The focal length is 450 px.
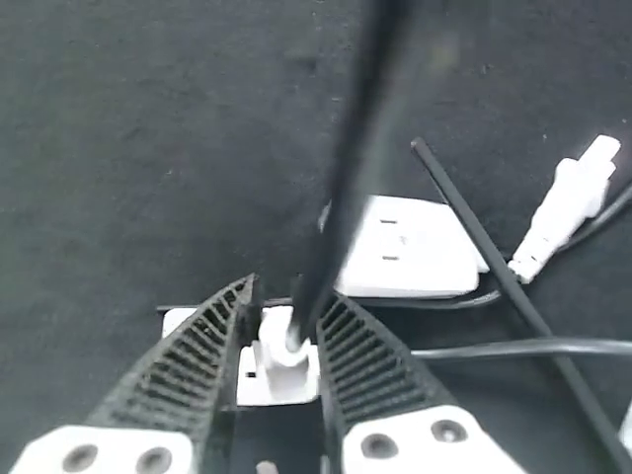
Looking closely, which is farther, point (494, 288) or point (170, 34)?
point (170, 34)

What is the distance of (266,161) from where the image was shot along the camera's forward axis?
0.18m

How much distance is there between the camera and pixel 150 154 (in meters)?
0.19

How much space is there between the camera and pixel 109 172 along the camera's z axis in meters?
0.19

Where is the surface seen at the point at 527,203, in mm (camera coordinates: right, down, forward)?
(78, -10, 162)

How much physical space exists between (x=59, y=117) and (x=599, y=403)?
23.9cm

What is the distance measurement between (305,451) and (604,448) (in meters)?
0.09

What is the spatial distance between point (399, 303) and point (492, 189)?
0.06 meters

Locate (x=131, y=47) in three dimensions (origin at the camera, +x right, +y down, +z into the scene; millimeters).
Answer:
(-84, -86, 211)

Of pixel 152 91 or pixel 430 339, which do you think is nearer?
pixel 430 339

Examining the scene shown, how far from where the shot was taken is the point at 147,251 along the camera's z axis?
7.00 inches

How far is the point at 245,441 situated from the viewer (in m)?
0.15

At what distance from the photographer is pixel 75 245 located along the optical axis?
0.18 metres

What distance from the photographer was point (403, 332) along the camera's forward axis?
0.15 m

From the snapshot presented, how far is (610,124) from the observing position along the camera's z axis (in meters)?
0.17

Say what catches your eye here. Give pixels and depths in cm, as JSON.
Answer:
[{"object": "white two-prong plug", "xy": [279, 366], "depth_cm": 11.1}, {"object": "outlet socket", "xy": [404, 246], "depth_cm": 14.1}]

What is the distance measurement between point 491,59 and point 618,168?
0.06 metres

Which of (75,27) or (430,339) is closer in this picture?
(430,339)
